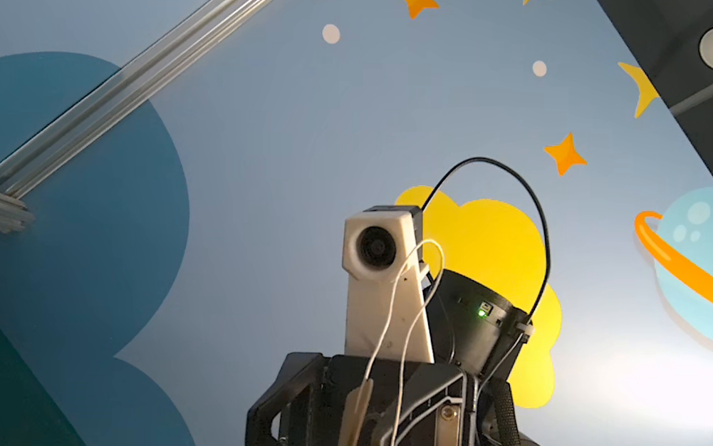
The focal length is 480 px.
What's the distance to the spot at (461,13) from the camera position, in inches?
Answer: 29.0 inches
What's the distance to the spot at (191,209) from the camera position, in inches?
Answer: 25.7 inches
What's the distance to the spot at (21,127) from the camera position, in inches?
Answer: 23.0 inches
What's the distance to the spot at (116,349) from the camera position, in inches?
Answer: 24.2 inches
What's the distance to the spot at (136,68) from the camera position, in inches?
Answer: 25.0 inches
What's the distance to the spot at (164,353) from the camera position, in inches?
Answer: 24.5 inches
